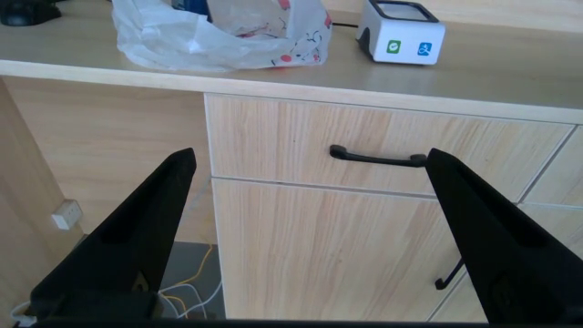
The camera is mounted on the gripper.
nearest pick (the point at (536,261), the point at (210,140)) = the point at (536,261)
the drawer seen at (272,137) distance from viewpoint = 0.388 m
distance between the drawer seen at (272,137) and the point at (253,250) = 0.239 m
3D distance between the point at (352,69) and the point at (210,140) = 0.209 m
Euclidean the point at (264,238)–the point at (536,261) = 0.461 m
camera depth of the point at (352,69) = 0.395 m
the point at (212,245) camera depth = 1.229 m
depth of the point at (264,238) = 0.514 m
